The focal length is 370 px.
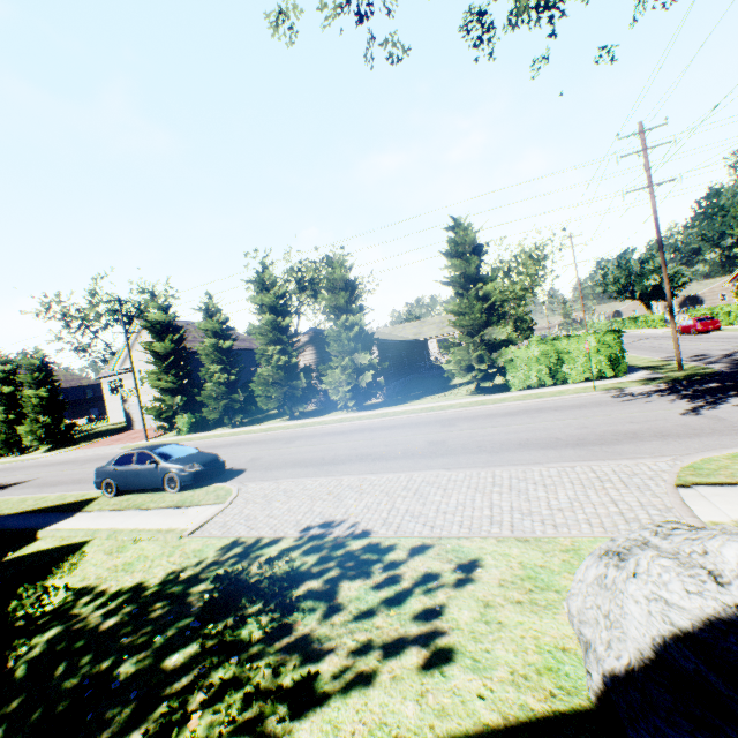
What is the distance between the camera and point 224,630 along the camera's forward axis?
16.8 ft

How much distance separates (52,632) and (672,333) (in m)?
23.5

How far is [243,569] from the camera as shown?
267 inches

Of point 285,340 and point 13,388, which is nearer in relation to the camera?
point 285,340

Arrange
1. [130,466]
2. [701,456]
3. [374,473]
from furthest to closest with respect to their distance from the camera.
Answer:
1. [130,466]
2. [374,473]
3. [701,456]

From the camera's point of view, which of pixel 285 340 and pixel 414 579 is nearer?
pixel 414 579

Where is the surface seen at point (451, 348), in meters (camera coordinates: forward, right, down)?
(22.55, 5.04, -1.23)

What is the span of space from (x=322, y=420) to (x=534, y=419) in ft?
43.9

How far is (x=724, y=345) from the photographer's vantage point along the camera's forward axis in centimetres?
2453

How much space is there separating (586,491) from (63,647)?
9.18 meters

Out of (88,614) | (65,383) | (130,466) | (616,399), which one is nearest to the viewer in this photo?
(88,614)

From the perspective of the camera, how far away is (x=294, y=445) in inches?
688

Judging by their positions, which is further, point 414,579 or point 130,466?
point 130,466

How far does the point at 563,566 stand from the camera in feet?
17.1

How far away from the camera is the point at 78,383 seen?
70.2 m

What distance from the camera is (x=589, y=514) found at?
640 centimetres

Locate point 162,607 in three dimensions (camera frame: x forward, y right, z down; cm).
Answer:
(605, -340, 391)

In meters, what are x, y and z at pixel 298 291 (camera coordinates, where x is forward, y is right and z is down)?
(54.22, -10.42, -11.44)

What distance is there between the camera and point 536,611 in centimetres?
448

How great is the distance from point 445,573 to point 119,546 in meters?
8.15

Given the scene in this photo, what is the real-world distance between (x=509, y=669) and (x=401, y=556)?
8.61 ft

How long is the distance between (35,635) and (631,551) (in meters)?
8.84

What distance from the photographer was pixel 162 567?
745cm
